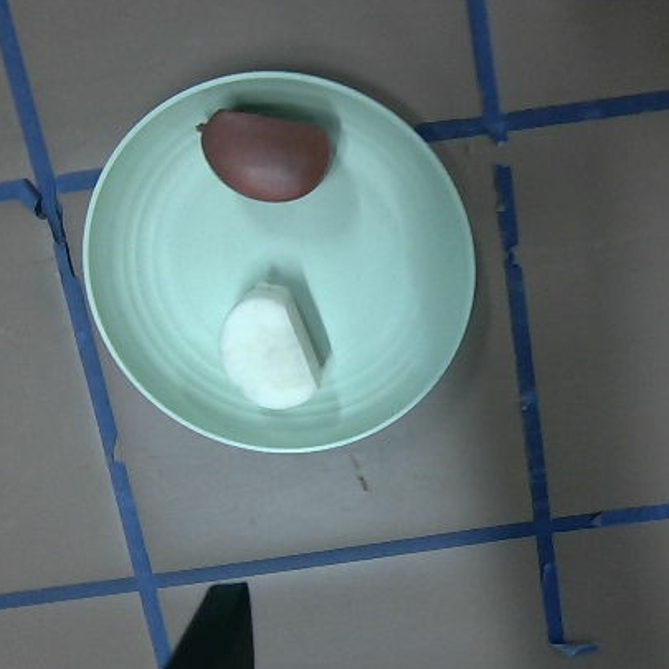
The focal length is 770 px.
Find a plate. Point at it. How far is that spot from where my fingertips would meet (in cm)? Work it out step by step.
Where the fingertips would meet: at (480, 601), depth ≈ 16.0 cm
Plate: at (374, 256), depth ≈ 41.5 cm
Forward = object depth - fingertip depth = 41.5 - 16.0 = 25.5 cm
Right of the fingertips ≈ -3.8 cm
Down from the fingertips ≈ -9.5 cm
Distance = √(forward² + right² + down²) = √(25.5² + (-3.8)² + (-9.5)²) = 27.5 cm
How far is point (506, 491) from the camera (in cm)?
45.4
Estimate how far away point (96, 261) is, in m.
0.390
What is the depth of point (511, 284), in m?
0.425
